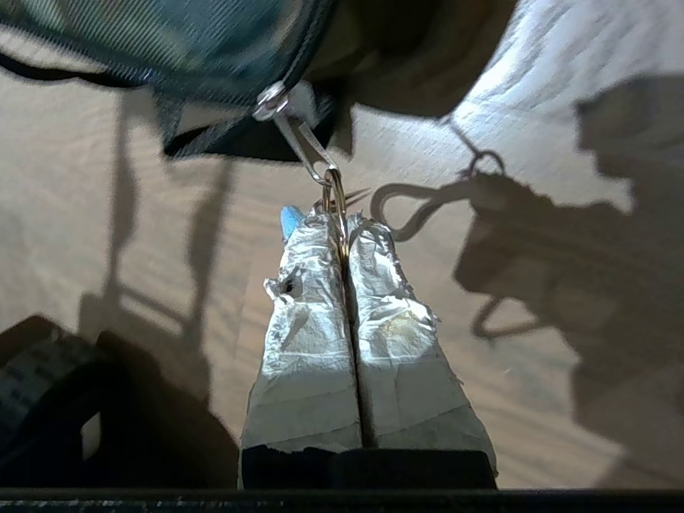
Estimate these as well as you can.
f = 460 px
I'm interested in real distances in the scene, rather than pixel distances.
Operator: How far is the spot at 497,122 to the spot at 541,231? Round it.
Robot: 7cm
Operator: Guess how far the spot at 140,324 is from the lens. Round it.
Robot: 43cm
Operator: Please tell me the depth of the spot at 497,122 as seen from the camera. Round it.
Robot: 26cm
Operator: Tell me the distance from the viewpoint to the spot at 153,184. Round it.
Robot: 36cm
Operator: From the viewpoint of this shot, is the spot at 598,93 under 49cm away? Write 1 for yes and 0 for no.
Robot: 1
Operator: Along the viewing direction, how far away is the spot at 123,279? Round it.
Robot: 41cm
